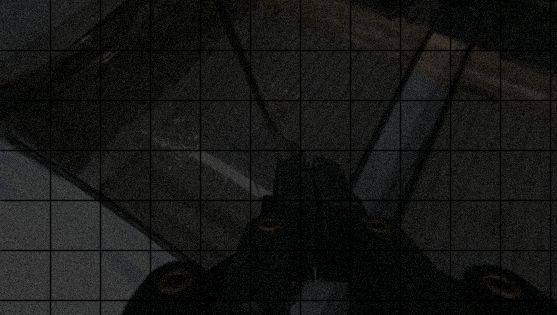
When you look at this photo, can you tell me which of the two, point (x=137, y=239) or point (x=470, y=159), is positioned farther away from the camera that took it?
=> point (x=470, y=159)
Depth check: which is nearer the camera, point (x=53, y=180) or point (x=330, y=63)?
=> point (x=53, y=180)
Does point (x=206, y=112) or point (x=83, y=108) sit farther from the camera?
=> point (x=206, y=112)
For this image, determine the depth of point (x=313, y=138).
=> 22.5 cm
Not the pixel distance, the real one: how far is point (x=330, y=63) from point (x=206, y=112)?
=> 12.2 cm
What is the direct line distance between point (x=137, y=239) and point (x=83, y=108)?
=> 9.3 cm
